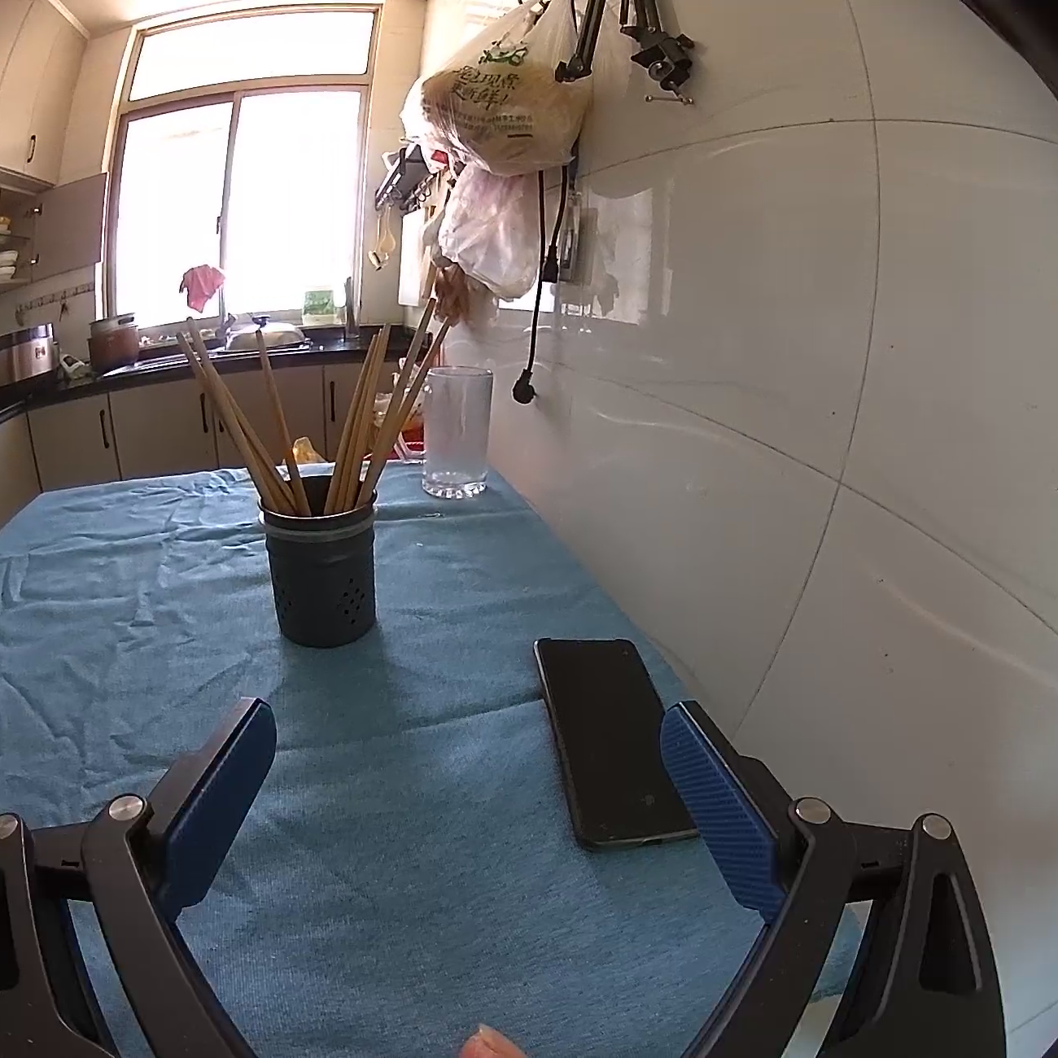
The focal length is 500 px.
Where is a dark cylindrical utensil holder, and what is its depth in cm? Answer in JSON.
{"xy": [321, 560], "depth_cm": 30.7}
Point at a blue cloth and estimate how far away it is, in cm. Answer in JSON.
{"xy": [406, 890], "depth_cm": 19.1}
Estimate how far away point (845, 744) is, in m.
0.295
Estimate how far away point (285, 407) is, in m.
1.452
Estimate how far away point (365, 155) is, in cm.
151.5
